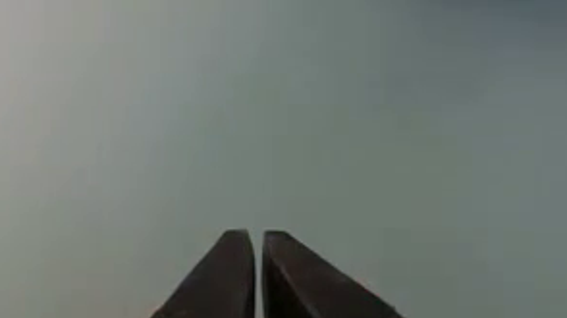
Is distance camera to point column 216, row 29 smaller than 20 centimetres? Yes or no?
Yes
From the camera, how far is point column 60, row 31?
Approx. 16.4 centimetres
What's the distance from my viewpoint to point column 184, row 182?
Approx. 15.5 centimetres
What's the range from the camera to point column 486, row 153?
Approx. 13.9 centimetres
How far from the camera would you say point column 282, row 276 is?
Approx. 8.7 centimetres
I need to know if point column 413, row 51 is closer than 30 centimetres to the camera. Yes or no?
Yes
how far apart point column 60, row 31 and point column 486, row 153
Approx. 11.1 centimetres
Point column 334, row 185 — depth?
Approx. 14.6 centimetres
